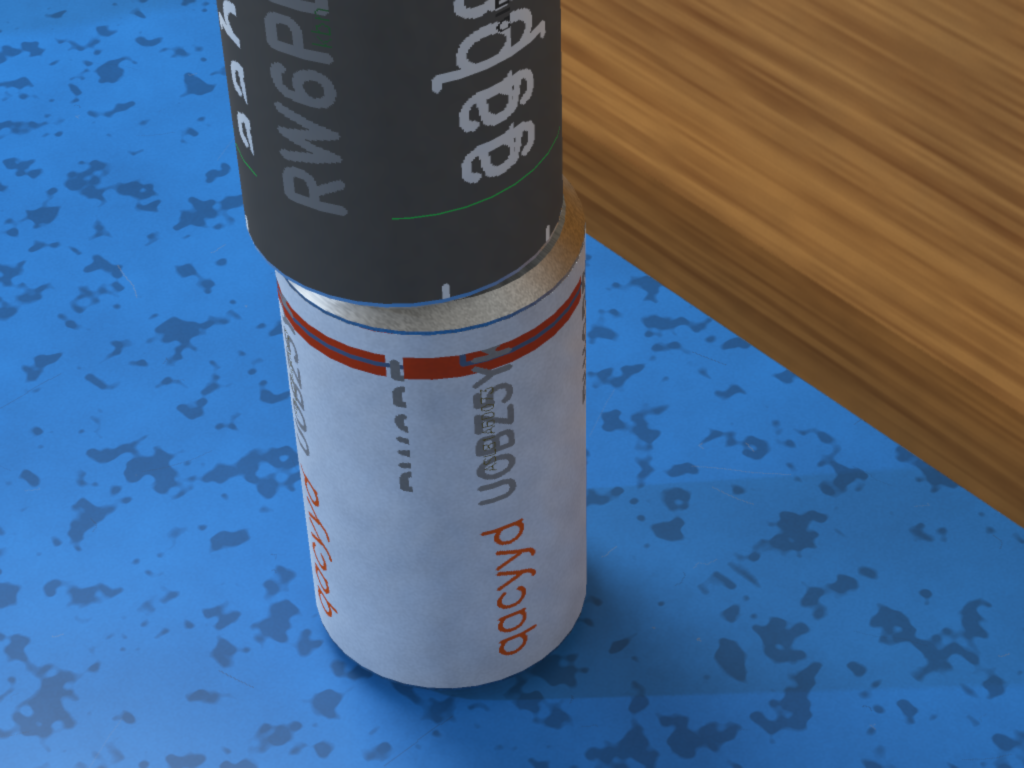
Hey, which is nearer the camera, the point at column 79, row 494 or the can at column 447, row 469? the can at column 447, row 469
Along the viewing direction, how far away is the point at column 582, row 497 in centimeters? 54.3 cm
What is the distance between the camera and the point at column 239, row 210 in centimeters? 68.8 cm
